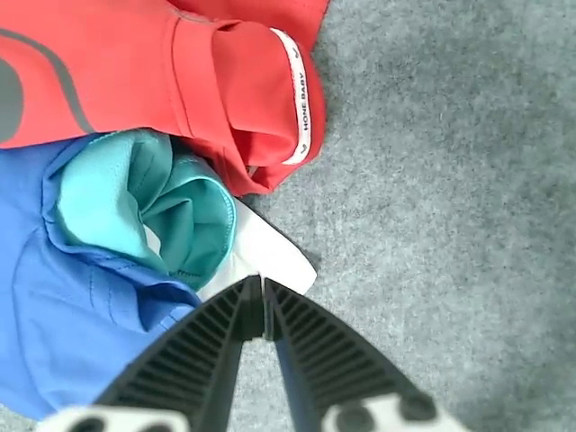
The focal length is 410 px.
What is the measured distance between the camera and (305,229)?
0.251 m

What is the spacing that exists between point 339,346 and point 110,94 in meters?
0.121

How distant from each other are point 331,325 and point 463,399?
0.654 ft

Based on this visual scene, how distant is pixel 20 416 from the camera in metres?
0.304

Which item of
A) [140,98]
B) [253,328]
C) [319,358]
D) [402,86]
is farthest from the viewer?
[402,86]

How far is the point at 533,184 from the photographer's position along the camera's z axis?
0.230 m

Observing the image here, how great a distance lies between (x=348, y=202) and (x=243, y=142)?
3.16 inches

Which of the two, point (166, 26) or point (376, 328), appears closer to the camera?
point (166, 26)

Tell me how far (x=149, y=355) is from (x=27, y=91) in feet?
0.363

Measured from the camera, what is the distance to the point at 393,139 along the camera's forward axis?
236 mm

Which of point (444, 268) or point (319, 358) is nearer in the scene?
point (319, 358)

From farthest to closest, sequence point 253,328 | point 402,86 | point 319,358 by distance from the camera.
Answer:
point 402,86 → point 253,328 → point 319,358

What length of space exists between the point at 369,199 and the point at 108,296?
0.152 meters

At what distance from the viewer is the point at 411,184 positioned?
23.9cm

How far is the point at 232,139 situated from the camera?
17.5 centimetres

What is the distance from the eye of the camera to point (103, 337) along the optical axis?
7.01 inches

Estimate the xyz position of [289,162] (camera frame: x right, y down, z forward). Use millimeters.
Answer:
(1, -28, 205)

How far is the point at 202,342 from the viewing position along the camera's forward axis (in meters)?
0.097

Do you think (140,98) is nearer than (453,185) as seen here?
Yes

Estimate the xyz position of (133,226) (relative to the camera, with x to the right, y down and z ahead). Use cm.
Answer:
(-6.0, 0.4, 16.1)

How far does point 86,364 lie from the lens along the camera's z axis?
0.188 metres

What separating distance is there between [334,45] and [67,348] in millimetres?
207

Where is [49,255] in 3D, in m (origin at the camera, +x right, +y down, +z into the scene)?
(-0.088, 0.014, 0.152)
